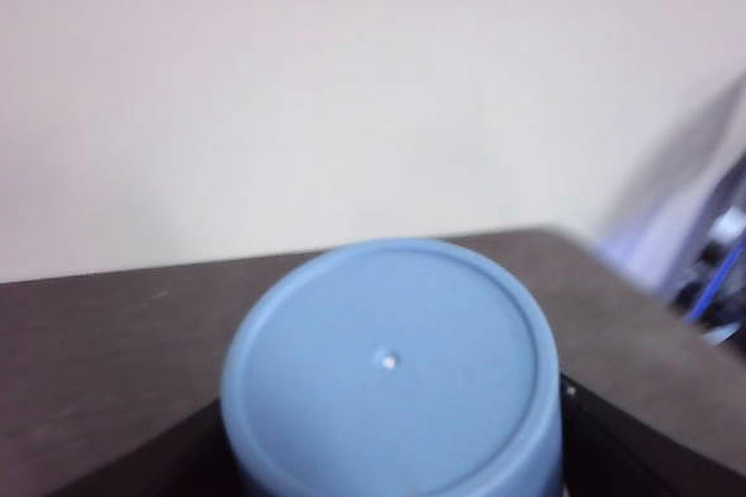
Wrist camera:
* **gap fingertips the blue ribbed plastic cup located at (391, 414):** 45 mm
